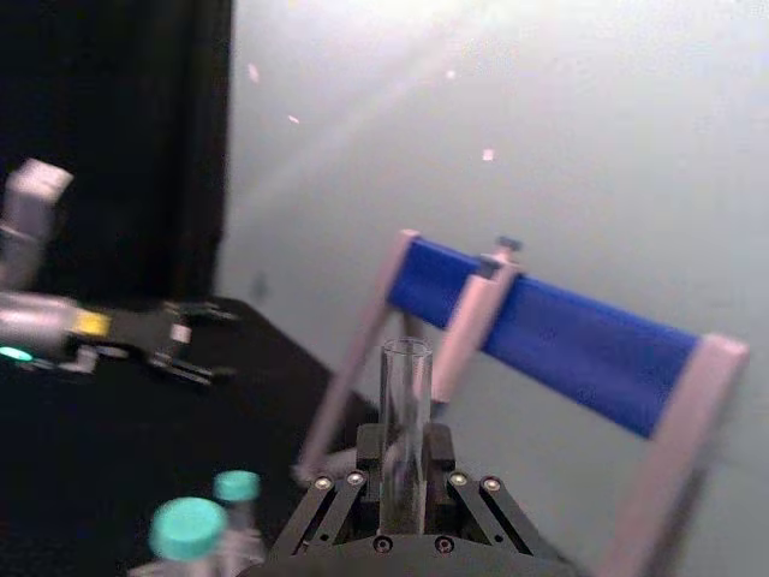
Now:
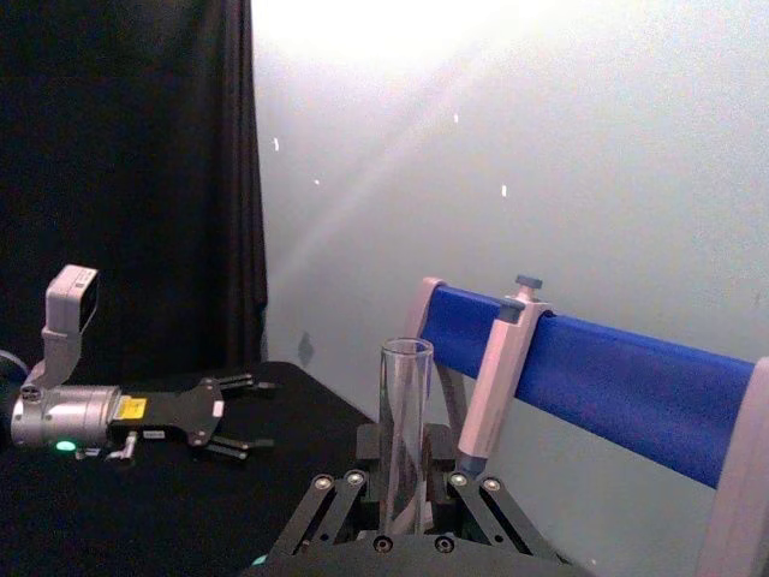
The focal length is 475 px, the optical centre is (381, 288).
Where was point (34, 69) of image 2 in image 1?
out of view
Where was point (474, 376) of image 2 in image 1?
[442, 327]
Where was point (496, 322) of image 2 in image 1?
[471, 278]
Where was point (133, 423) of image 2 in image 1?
[96, 339]
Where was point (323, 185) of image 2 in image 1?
[300, 124]
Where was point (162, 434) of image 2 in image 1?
[121, 352]
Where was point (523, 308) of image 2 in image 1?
[500, 267]
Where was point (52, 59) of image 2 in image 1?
out of view
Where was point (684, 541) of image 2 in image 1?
[602, 487]
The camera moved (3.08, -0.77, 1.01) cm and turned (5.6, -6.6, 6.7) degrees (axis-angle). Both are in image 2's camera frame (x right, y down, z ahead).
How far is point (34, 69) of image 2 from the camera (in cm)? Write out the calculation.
In image 1: out of view, so can't triangulate
Depth: about 80.1 cm
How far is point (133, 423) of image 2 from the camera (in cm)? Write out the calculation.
In image 1: (96, 339)
Lens distortion: small
Without the rotation = (96, 339) rotated by (-5.6, 6.6, -6.7) degrees = (172, 411)
Disparity in x = 172 - 133 = 39 px
Pixels from centre = 172 - 381 = -209 px
Depth = (focal length * move right - pixels from centre * move ahead) / disparity = (475 * 3.08 - (-209) * 1.01) / 39 = (1463 - (-211.09)) / 39 = 1674.09 / 39 = 42.9 cm
